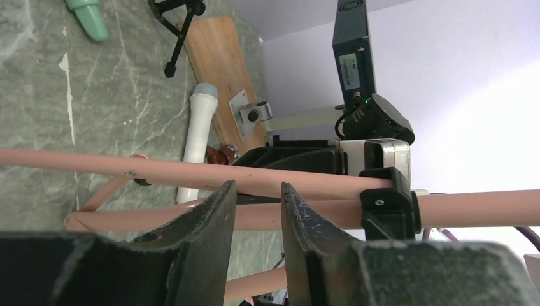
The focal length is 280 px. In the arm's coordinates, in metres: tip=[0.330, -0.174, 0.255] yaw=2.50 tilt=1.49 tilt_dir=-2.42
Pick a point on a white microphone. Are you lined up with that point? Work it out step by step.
White microphone: at (203, 99)
Going straight down, the gripper lands at: (0, 220)
Gap right in the image ≈ 0.182 m
Gap up in the image ≈ 0.246 m
Image right, in the arm's axes = (cos(yaw), sin(yaw)) = (cos(2.50), sin(2.50)) = (-0.801, 0.598)
Image up, in the arm's axes = (-sin(yaw), cos(yaw)) = (-0.598, -0.801)
Move = gap right × image right + gap up × image up = 0.182 × (-0.801, 0.598) + 0.246 × (-0.598, -0.801) = (-0.293, -0.088) m
Goal = tip + move = (0.330, -0.174) + (-0.293, -0.088) = (0.037, -0.262) m
Length of the move = √((-0.293)² + (-0.088)²) = 0.306 m
Lined up (within 0.02 m)? 0.306 ≥ 0.02, so no
